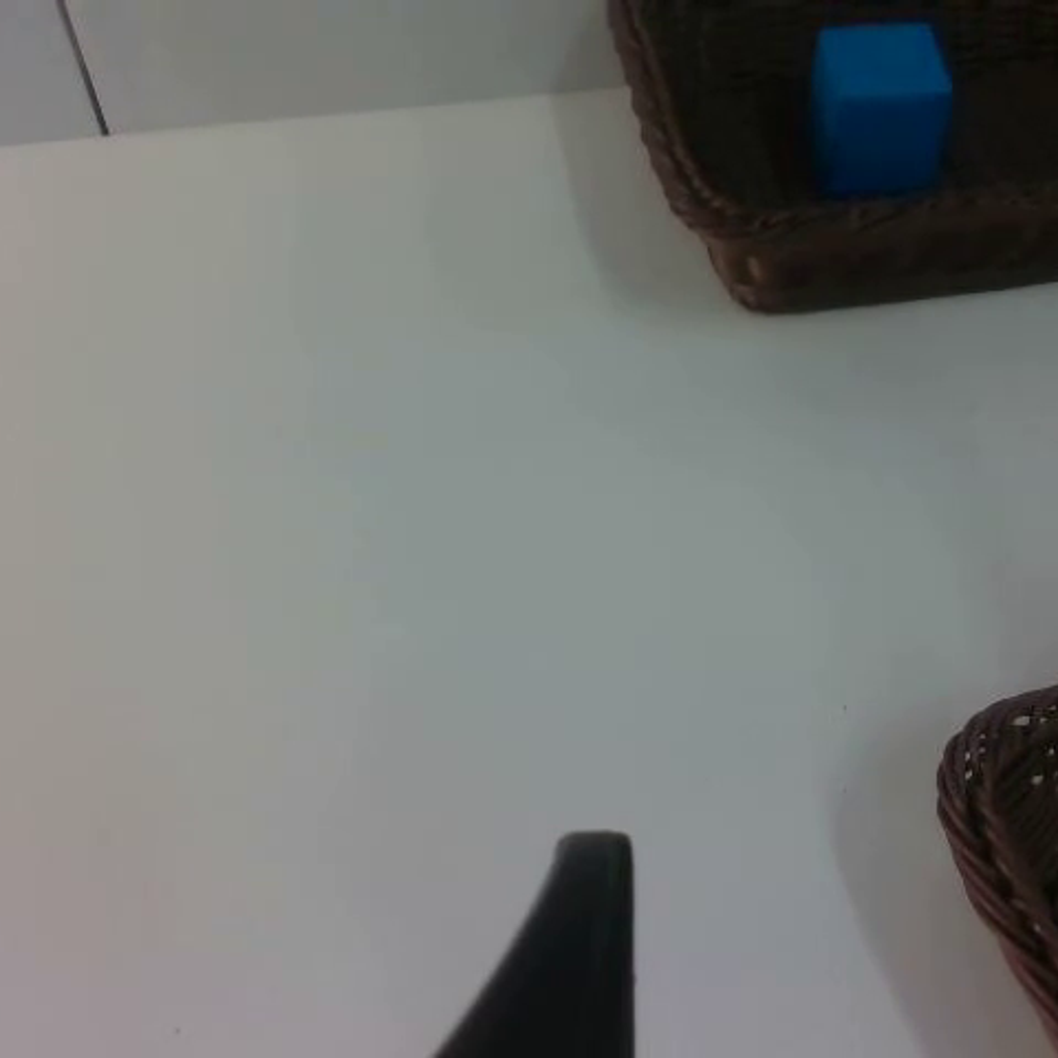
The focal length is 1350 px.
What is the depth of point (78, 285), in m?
0.595
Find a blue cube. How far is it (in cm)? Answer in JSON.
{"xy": [880, 87], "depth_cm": 56.8}
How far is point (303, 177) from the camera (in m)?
0.640
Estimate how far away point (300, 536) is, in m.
0.518
